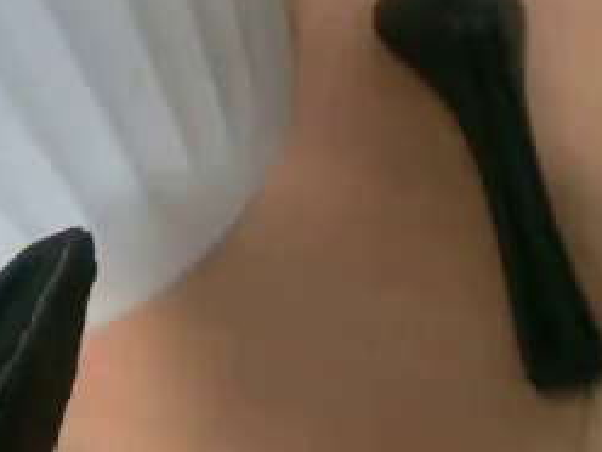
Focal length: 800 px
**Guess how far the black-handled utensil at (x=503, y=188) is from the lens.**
23cm, roughly.

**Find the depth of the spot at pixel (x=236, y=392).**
It's roughly 23cm from the lens.

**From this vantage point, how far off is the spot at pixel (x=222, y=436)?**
It's 23cm away.

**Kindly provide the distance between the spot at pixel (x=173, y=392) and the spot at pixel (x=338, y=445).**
About 5cm apart.

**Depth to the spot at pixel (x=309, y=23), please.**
That's 28cm.

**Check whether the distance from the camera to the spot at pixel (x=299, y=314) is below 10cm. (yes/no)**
No

